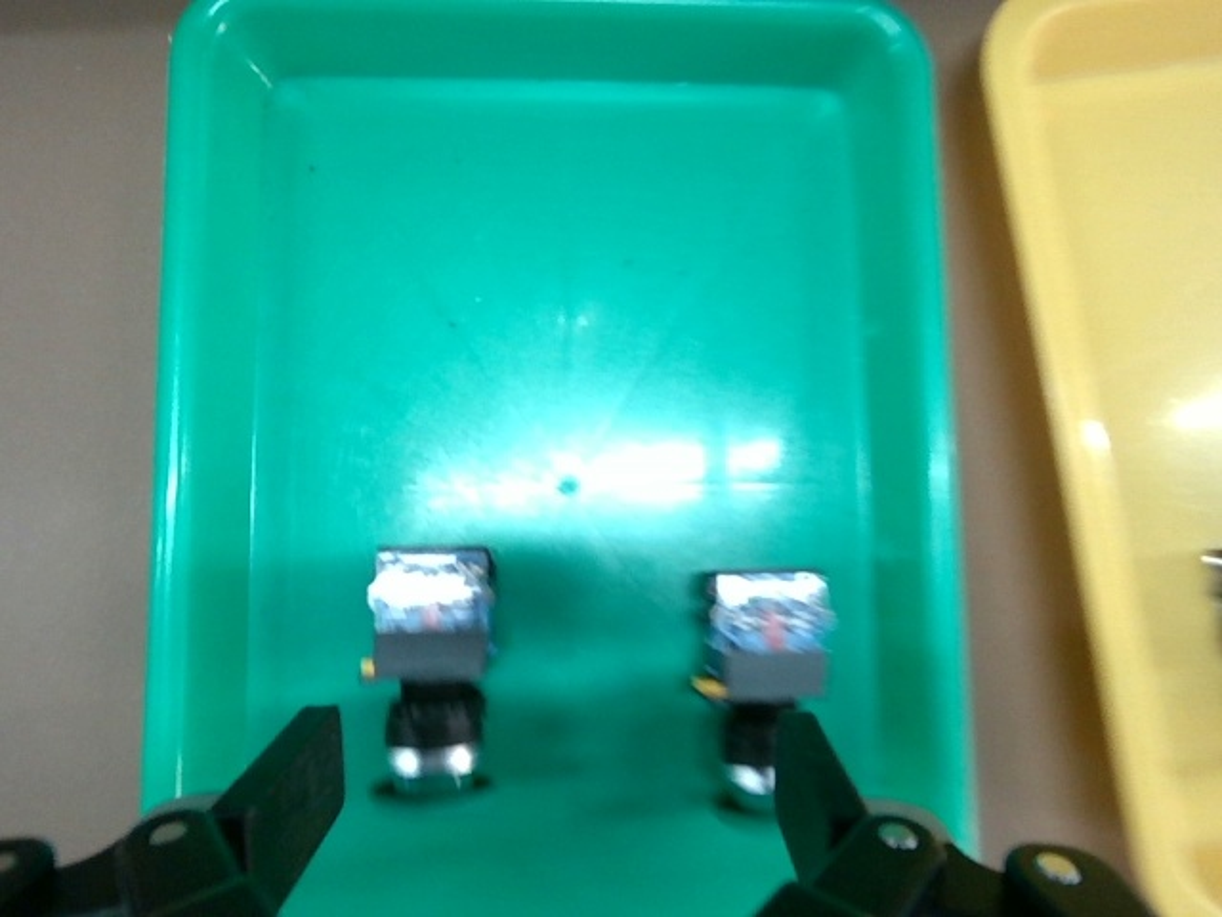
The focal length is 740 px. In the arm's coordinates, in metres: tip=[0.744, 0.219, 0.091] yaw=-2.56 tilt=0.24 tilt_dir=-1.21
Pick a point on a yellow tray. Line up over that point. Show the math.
Yellow tray: at (1104, 86)
Spot straight below the gripper: (568, 669)
Error right in the picture ~ 0.210 m
Error up in the picture ~ 0.215 m
Picture right, in the arm's axes = (cos(yaw), sin(yaw)) = (cos(-2.56), sin(-2.56)) = (-0.836, -0.549)
Picture up, in the arm's axes = (-sin(yaw), cos(yaw)) = (0.549, -0.836)
Move = error right * picture right + error up * picture up = 0.210 * (-0.836, -0.549) + 0.215 * (0.549, -0.836) = (-0.058, -0.295) m
Goal = tip + move = (0.744, 0.219) + (-0.058, -0.295) = (0.686, -0.076) m
Distance to move = sqrt((-0.058)**2 + (-0.295)**2) = 0.301 m
Already lined up (within 0.02 m)? 0.301 >= 0.02, so no
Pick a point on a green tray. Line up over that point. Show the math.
Green tray: at (558, 285)
Spot straight below the gripper: (568, 669)
Error right in the picture ~ -0.002 m
Error up in the picture ~ 0.134 m
Picture right, in the arm's axes = (cos(yaw), sin(yaw)) = (cos(-2.56), sin(-2.56)) = (-0.836, -0.549)
Picture up, in the arm's axes = (-sin(yaw), cos(yaw)) = (0.549, -0.836)
Move = error right * picture right + error up * picture up = -0.002 * (-0.836, -0.549) + 0.134 * (0.549, -0.836) = (0.075, -0.111) m
Goal = tip + move = (0.744, 0.219) + (0.075, -0.111) = (0.819, 0.108) m
Distance to move = sqrt(0.075**2 + (-0.111)**2) = 0.134 m
Already lined up (within 0.02 m)? 0.134 >= 0.02, so no
